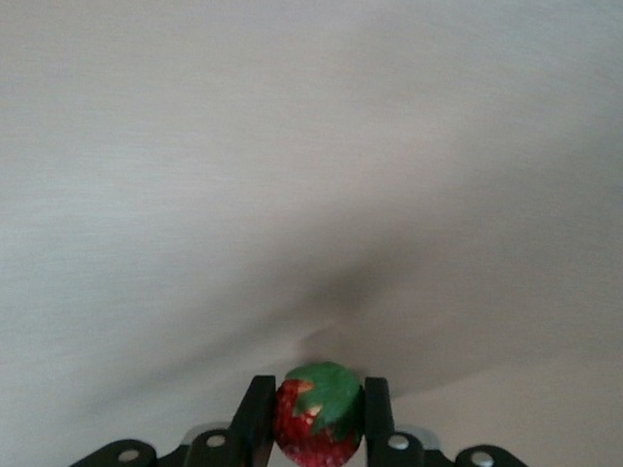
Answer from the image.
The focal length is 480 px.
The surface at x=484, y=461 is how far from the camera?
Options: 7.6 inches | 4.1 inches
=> 4.1 inches
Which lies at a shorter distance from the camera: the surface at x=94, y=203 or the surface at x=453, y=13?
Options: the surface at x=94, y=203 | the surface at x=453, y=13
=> the surface at x=453, y=13
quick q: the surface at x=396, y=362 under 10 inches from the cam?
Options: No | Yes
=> Yes
